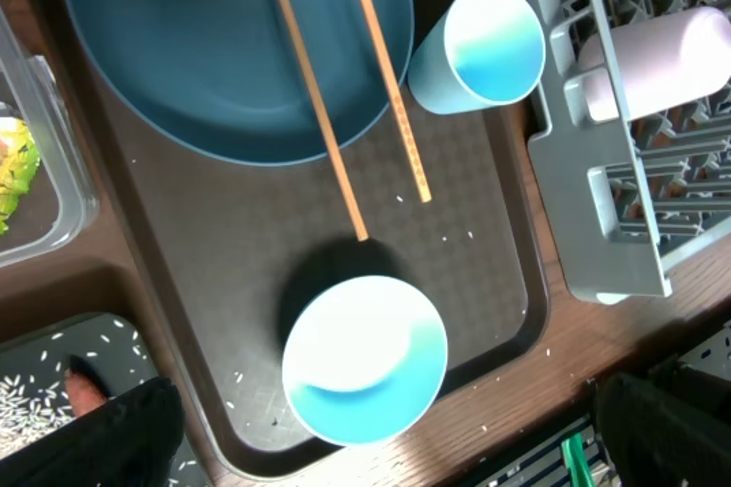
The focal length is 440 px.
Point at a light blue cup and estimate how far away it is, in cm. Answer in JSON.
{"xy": [366, 344], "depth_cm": 34.9}
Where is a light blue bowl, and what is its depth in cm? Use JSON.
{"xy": [351, 418], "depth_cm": 32.9}
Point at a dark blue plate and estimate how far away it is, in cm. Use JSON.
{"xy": [194, 55], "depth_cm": 29.4}
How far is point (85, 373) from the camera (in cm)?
28.4
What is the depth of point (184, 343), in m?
0.304
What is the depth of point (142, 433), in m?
0.082
